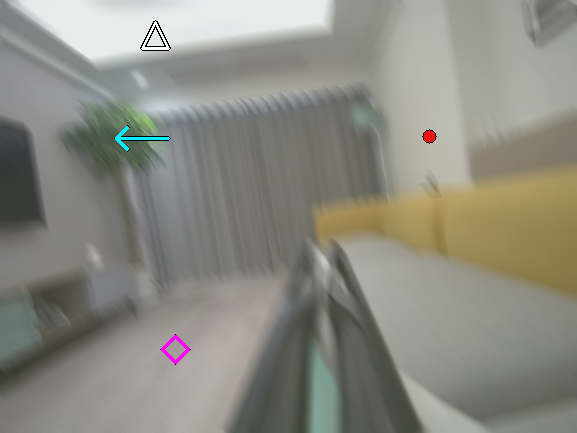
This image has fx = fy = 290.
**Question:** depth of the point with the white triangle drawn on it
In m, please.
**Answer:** 2.88 metres

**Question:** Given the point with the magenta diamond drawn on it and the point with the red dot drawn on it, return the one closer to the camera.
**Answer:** The point with the magenta diamond drawn on it

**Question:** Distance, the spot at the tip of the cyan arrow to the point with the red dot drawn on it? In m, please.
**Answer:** 2.71 metres

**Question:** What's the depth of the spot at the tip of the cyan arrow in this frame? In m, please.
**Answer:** 2.83 metres

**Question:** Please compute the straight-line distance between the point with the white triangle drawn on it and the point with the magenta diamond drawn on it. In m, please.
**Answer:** 2.78 metres

